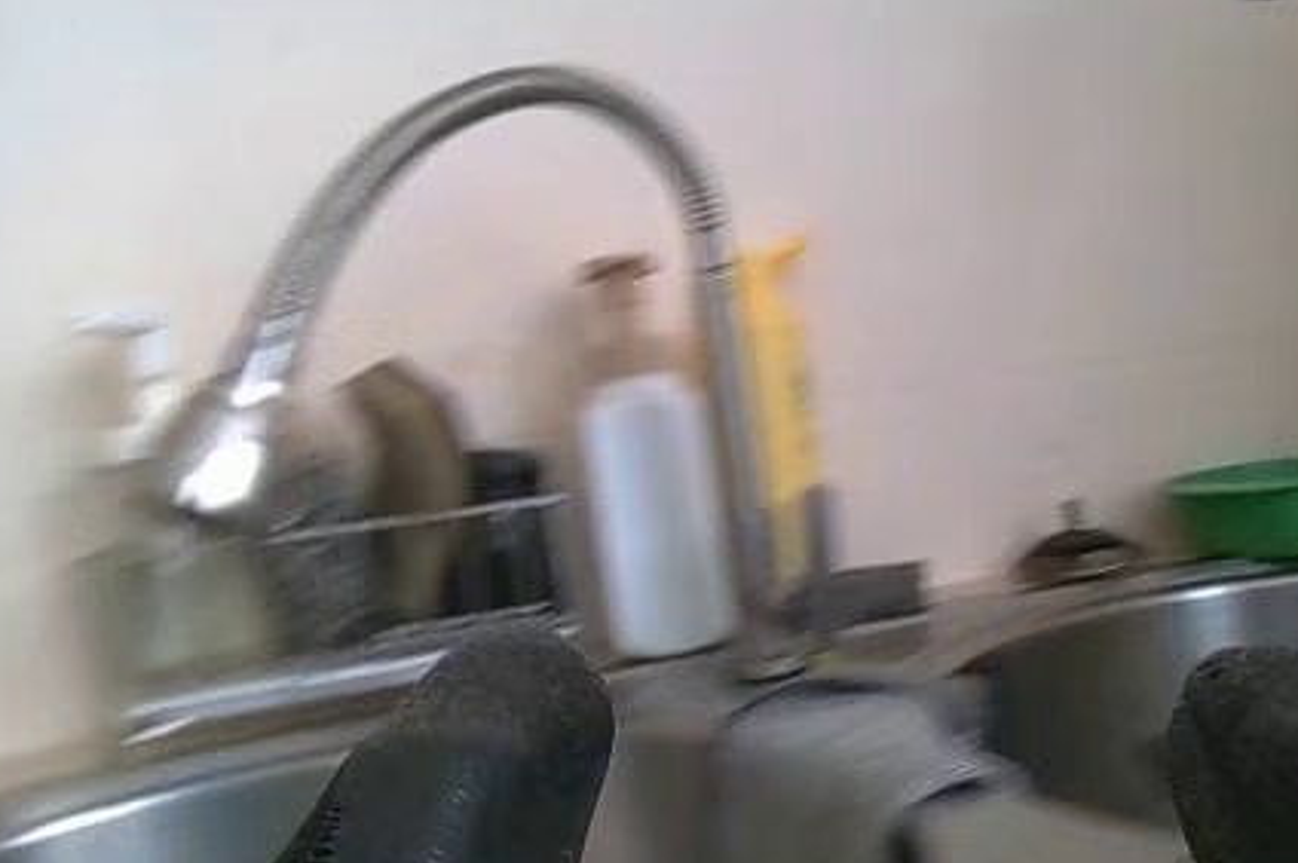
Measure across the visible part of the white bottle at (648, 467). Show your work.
Actual size ≈ 19.1 cm
Opposite edges: (619, 259), (675, 653)
Size in the image = √((675 - 619)² + (653 - 259)²) = 398 px
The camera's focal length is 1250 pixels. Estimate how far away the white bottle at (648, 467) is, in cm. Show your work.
Distance = focal length × actual size / size in the image = 1250 × 19.1 / 398 = 60.0 cm
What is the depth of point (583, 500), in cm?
59.3
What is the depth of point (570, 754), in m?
0.089
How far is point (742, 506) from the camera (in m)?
0.559
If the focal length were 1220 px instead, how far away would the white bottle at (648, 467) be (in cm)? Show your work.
Distance = focal length × actual size / size in the image = 1220 × 19.1 / 398 = 58.5 cm
